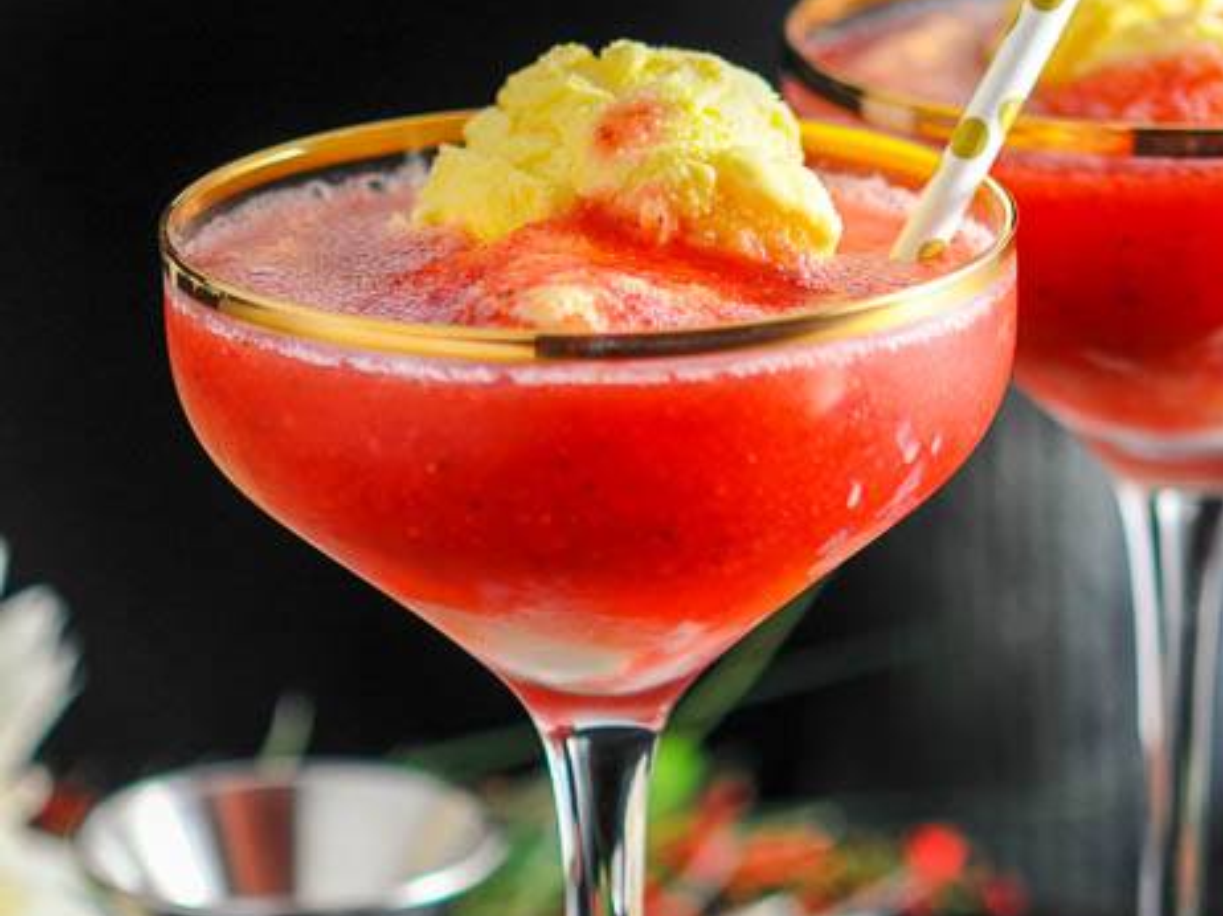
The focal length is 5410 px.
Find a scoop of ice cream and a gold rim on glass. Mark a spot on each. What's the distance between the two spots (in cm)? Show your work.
Scoop of ice cream: pixel (639, 152), depth: about 59.9 cm
Gold rim on glass: pixel (559, 342), depth: about 57.6 cm
Gap across the image: about 2.4 cm
Depth gap = 59.9 - 57.6 = 2.3 cm
Straight-line distance = sqrt(gap across the image^2 + depth gap^2) = sqrt(2.4^2 + 2.3^2) = 3.3 cm
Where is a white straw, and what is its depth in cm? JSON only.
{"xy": [1007, 80], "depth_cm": 61.6}
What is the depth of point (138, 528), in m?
0.843
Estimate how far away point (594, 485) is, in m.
0.585
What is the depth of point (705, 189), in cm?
59.9
